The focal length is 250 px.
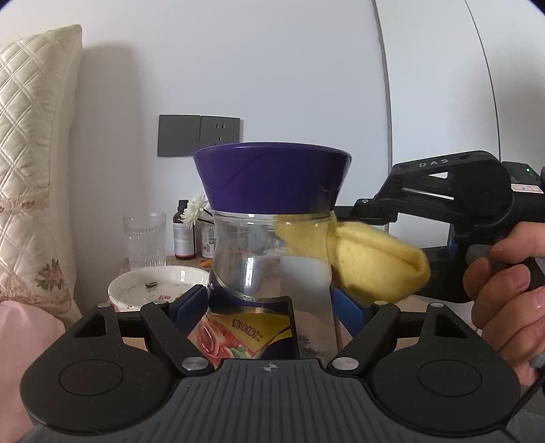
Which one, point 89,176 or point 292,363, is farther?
point 89,176

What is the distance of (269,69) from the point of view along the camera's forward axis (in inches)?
20.07

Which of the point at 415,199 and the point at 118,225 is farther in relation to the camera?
the point at 118,225

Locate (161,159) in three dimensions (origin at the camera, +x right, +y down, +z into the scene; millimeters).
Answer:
(-223, -138, 464)

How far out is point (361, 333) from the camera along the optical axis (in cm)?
7.8

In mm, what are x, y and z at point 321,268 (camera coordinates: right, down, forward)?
(26, 21, 139)

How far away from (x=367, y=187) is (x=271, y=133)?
0.980ft

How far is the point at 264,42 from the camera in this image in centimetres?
49.1

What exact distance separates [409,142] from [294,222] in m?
0.625

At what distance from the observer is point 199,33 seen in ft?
1.418

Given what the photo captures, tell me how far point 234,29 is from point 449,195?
0.587 m

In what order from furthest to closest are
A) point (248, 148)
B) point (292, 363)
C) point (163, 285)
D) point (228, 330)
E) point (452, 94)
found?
point (452, 94)
point (163, 285)
point (228, 330)
point (248, 148)
point (292, 363)

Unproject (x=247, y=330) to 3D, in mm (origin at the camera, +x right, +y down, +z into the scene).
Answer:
(-14, 55, 132)

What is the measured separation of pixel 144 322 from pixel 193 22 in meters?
0.622

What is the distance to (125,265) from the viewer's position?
16.67 inches

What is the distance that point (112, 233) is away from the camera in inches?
17.47

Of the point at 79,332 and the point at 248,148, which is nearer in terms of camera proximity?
the point at 79,332

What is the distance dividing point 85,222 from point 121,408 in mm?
513

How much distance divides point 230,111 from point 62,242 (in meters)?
0.422

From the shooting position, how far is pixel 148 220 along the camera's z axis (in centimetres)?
37.0

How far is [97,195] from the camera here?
41.9 cm

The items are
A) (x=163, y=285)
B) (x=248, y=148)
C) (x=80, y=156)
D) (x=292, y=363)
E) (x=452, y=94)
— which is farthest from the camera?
(x=452, y=94)

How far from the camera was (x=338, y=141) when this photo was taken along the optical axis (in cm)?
60.1
